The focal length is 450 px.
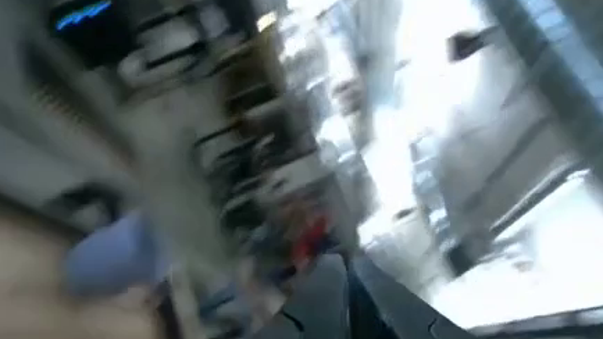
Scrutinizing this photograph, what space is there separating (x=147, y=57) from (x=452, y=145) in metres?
2.67

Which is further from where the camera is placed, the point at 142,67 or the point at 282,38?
the point at 282,38

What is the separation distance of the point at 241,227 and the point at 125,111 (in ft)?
4.76

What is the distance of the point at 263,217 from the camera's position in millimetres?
4353

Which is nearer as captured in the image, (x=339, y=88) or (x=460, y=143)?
(x=460, y=143)

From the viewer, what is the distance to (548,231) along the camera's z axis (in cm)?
309.7

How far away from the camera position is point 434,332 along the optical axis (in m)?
0.07

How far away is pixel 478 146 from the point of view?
355.7 cm

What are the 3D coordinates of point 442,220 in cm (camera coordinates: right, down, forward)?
(133.3, 48.2, 420.3)

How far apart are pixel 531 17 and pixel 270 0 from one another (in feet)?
8.03

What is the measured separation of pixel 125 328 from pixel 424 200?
392.6 cm

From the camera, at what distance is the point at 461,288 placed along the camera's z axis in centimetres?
391.7

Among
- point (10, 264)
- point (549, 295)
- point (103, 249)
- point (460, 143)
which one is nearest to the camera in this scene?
point (10, 264)

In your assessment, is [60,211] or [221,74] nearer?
[60,211]

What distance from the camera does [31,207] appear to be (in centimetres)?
49.2

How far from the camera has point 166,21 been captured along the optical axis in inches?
150.86

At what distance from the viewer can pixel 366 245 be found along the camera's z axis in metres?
4.33

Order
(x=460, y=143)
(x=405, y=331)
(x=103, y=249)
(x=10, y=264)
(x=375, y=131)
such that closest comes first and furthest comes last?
(x=405, y=331) → (x=10, y=264) → (x=103, y=249) → (x=460, y=143) → (x=375, y=131)

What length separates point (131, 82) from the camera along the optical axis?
3893mm

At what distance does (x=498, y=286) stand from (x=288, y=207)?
201.2 cm

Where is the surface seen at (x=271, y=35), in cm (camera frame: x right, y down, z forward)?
(-28.3, -127.5, 441.7)

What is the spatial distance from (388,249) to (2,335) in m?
4.11

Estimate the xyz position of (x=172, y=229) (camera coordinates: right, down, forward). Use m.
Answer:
(-0.983, 0.467, 3.439)
